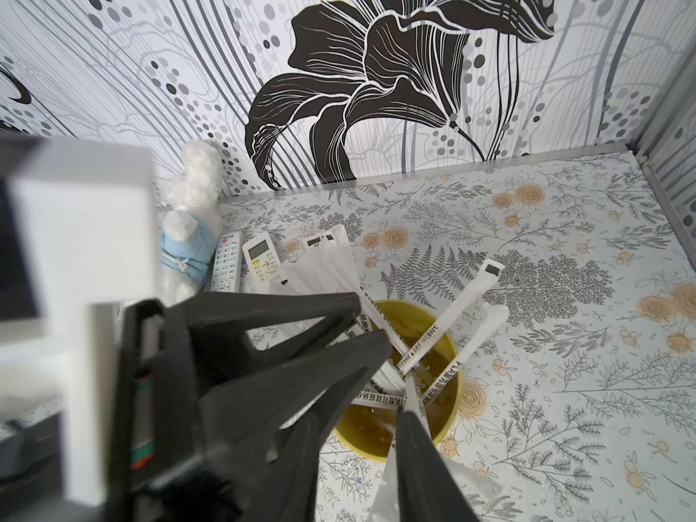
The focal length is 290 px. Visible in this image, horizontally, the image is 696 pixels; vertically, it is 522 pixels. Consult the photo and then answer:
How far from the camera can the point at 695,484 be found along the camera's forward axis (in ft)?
0.845

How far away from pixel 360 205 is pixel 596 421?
414 mm

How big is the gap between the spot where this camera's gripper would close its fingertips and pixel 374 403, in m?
0.173

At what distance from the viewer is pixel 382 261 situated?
1.509ft

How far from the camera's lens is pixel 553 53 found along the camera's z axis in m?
0.379

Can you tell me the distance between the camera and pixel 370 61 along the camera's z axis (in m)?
0.416

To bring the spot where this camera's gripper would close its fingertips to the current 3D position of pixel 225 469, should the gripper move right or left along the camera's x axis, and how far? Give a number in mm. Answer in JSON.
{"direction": "left", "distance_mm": 41}

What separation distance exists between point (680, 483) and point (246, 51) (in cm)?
67.4

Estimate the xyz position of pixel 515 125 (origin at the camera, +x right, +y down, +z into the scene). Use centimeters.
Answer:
(27.1, -20.2, 46.3)

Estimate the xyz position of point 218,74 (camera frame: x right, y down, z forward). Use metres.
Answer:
(-0.197, -0.266, 0.455)

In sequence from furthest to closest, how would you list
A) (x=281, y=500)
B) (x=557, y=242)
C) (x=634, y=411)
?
(x=557, y=242) > (x=634, y=411) > (x=281, y=500)

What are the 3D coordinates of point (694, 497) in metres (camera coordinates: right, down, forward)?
(0.315, 0.200, 0.254)

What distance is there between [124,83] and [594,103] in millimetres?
726

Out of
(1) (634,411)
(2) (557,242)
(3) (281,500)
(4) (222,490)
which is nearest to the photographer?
(3) (281,500)

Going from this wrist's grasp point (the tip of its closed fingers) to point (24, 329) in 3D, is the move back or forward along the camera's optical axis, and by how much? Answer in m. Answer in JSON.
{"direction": "back", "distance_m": 0.032}

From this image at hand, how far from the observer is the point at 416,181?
51.8 cm

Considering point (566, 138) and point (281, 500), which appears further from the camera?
point (566, 138)

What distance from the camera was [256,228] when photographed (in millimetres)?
573

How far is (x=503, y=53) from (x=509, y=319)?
331mm

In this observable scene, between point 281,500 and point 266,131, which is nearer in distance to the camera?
point 281,500

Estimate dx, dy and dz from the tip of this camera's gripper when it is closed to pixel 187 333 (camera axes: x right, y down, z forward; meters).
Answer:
(-0.067, -0.024, 0.022)

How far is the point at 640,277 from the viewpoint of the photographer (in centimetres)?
34.7

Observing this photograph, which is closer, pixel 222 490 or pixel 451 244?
pixel 222 490

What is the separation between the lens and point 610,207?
0.399 metres

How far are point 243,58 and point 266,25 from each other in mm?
60

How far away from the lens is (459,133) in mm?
487

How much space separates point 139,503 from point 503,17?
50.6cm
